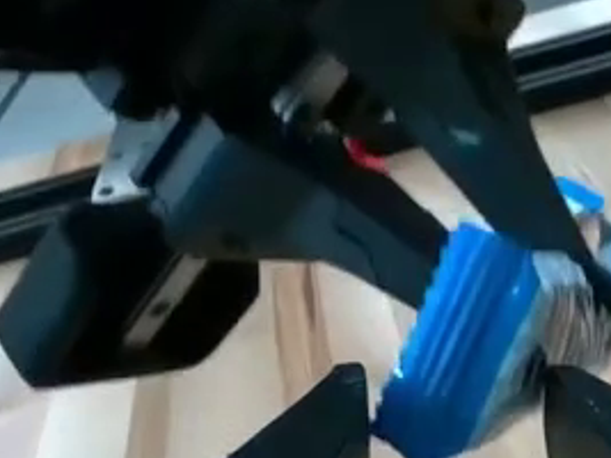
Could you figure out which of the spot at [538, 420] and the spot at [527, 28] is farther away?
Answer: the spot at [527, 28]
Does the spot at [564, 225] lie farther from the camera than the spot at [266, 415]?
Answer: nope
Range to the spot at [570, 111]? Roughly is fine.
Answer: 49 cm
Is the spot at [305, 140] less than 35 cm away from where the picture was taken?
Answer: yep
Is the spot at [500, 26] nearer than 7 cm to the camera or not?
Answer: nope
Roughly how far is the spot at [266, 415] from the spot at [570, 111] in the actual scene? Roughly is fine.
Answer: 30 cm
